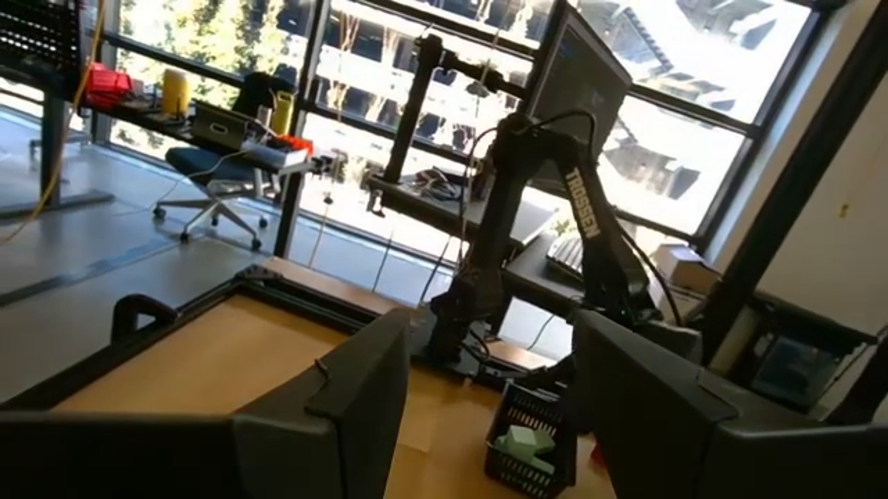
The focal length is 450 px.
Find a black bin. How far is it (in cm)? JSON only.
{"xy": [529, 409], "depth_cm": 65.9}
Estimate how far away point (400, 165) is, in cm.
120.8
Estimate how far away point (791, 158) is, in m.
0.58
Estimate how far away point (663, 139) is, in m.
3.19
